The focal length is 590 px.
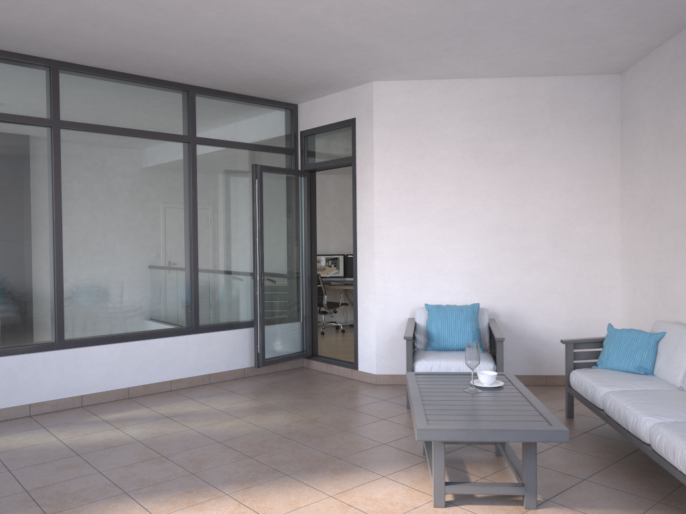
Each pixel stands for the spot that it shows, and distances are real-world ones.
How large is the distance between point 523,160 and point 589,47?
3.83 ft

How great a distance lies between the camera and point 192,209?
5.72 meters

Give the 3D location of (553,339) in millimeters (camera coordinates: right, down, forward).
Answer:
(1979, 777, 5582)

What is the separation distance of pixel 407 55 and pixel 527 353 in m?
2.93

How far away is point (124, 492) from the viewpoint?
3.25 metres

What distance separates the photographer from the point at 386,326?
5688 mm

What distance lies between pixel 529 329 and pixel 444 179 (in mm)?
1631

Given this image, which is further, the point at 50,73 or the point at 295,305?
the point at 295,305

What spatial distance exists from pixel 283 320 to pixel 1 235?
8.85 ft

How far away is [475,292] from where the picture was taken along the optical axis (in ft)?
18.4

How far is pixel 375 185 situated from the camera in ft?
18.6

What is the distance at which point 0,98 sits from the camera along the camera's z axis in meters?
4.66

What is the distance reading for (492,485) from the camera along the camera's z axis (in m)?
3.02

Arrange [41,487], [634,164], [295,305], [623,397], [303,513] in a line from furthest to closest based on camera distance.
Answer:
[295,305] > [634,164] > [623,397] > [41,487] > [303,513]

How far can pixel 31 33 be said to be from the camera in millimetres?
4299

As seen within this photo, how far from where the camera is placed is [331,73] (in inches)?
211

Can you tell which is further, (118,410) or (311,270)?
(311,270)

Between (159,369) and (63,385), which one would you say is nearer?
(63,385)

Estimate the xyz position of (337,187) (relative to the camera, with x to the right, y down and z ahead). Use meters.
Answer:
(-0.10, -1.24, 10.54)

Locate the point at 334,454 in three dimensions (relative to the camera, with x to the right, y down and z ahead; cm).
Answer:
(-5, 127, 382)

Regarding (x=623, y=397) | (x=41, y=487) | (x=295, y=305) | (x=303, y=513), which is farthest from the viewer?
(x=295, y=305)

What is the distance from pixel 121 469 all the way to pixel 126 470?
0.13 feet

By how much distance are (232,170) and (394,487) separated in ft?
12.3
